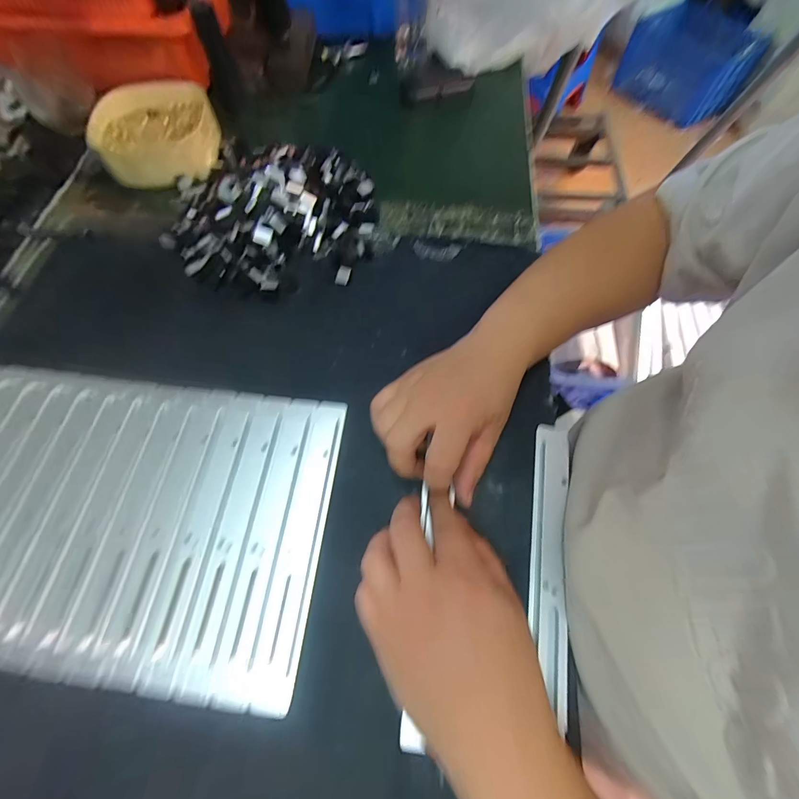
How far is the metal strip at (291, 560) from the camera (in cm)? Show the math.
Edges: (325, 403), (265, 715)
True span ~ 24.1 cm
Span in the image = sqrt((325 - 265)**2 + (715 - 403)**2) = 318 px
Focal length ~ 370 px
Depth = focal length * true span / span in the image = 370 * 24.1 / 318 = 28.0 cm
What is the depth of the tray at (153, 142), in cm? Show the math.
Edges: (85, 135), (221, 135)
True span ~ 17.7 cm
Span in the image = 221 - 85 = 136 px
Depth = focal length * true span / span in the image = 370 * 17.7 / 136 = 48.2 cm
